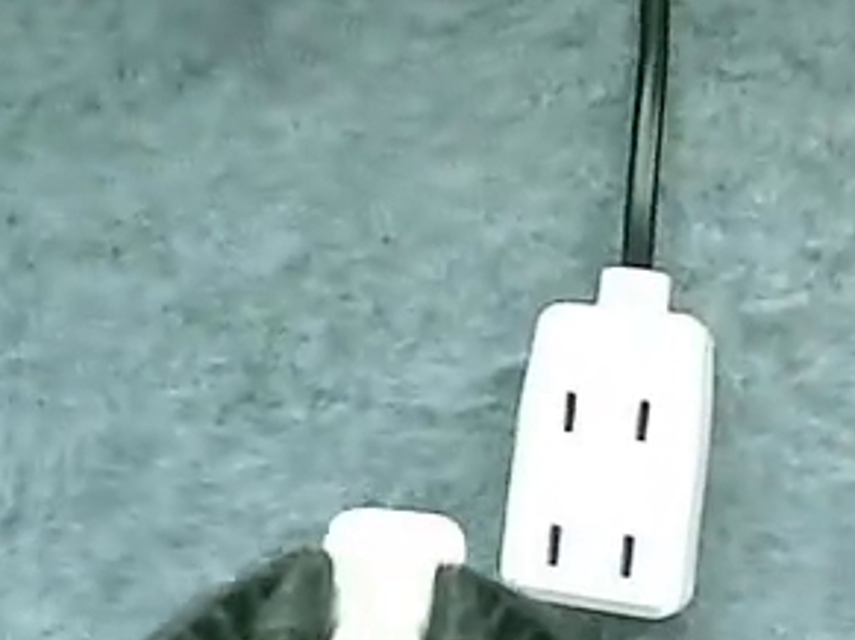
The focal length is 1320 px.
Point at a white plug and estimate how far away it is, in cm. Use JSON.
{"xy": [609, 471], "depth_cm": 21.2}
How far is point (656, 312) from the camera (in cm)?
21.7
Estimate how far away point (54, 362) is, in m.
0.268
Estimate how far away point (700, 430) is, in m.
0.212
